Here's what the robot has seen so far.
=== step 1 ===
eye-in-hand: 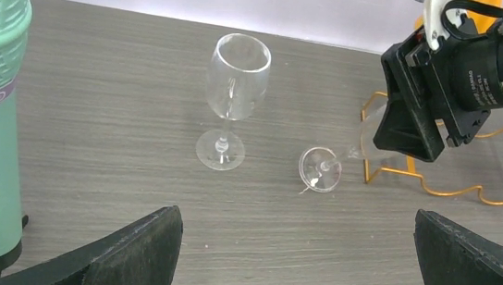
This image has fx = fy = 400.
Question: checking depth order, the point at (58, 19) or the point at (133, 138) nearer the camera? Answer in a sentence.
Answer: Of the point at (58, 19) and the point at (133, 138), the lower depth value goes to the point at (133, 138).

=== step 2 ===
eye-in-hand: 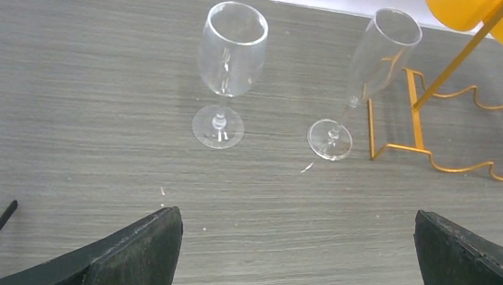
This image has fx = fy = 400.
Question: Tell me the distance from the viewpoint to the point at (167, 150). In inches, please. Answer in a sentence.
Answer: The point at (167, 150) has a depth from the camera of 20.3 inches.

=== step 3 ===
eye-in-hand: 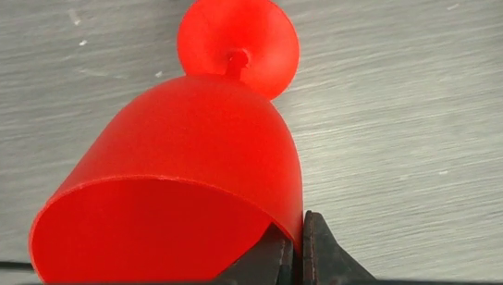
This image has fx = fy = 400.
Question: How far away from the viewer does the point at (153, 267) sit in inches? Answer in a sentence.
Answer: From the viewpoint of this photo, the point at (153, 267) is 6.1 inches away.

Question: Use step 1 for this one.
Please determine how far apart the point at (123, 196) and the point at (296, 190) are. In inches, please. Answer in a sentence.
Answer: The direct distance between the point at (123, 196) and the point at (296, 190) works out to 8.8 inches.

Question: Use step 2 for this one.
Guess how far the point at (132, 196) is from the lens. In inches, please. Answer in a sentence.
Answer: In camera coordinates, the point at (132, 196) has a depth of 18.7 inches.

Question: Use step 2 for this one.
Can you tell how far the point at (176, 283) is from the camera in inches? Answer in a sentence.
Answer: Measured from the camera, the point at (176, 283) is 16.9 inches away.

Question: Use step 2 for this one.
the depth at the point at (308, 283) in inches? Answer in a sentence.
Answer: The point at (308, 283) appears at a camera distance of 17.6 inches.

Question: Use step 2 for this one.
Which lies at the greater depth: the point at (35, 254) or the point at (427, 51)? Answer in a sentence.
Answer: Comparing the point at (427, 51) and the point at (35, 254), the more distant object is the point at (427, 51).

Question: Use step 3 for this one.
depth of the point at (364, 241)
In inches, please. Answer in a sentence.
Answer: The distance from the camera to the point at (364, 241) is 13.2 inches.

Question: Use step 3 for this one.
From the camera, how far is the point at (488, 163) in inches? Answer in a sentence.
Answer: Along the camera's viewing axis, the point at (488, 163) is 12.4 inches out.

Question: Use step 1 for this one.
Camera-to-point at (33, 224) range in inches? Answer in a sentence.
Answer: Seen from the camera, the point at (33, 224) lies at a depth of 18.3 inches.

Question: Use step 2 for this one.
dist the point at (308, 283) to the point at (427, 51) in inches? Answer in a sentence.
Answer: The distance from the point at (308, 283) to the point at (427, 51) is 19.8 inches.

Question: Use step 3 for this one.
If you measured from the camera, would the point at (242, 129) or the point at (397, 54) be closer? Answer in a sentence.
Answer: Looking at the point at (242, 129) and the point at (397, 54), what sits nearer the lens is the point at (242, 129).

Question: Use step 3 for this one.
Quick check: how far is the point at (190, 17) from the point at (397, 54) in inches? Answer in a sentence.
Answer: The real-world distance between the point at (190, 17) and the point at (397, 54) is approximately 6.1 inches.

